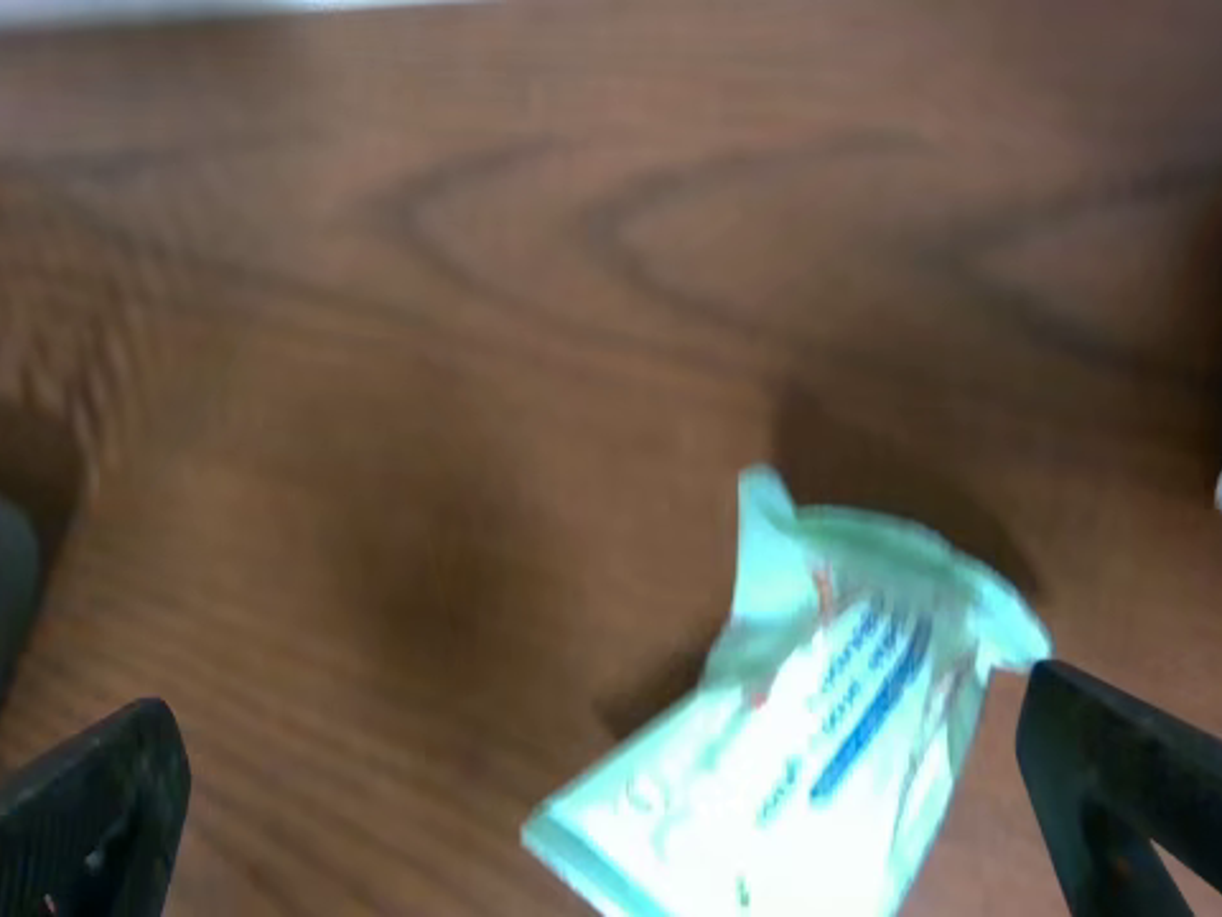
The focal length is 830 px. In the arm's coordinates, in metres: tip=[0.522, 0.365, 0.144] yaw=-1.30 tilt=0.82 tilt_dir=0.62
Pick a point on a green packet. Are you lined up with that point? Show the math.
Green packet: pixel (759, 811)
Where the gripper would land if lowered vertically: (740, 751)
Error right in the picture ≈ 0.004 m
Error up in the picture ≈ -0.012 m
Picture right, in the arm's axes = (cos(yaw), sin(yaw)) = (cos(-1.30), sin(-1.30)) = (0.267, -0.964)
Picture up, in the arm's axes = (-sin(yaw), cos(yaw)) = (0.964, 0.267)
Move = error right × picture right + error up × picture up = 0.004 × (0.267, -0.964) + (-0.012) × (0.964, 0.267) = (-0.011, -0.007) m
New position = tip + move = (0.522, 0.365) + (-0.011, -0.007) = (0.511, 0.358) m
Length of the move = √((-0.011)² + (-0.007)²) = 0.013 m
Lined up (within 0.02 m)? 0.013 < 0.02, so yes
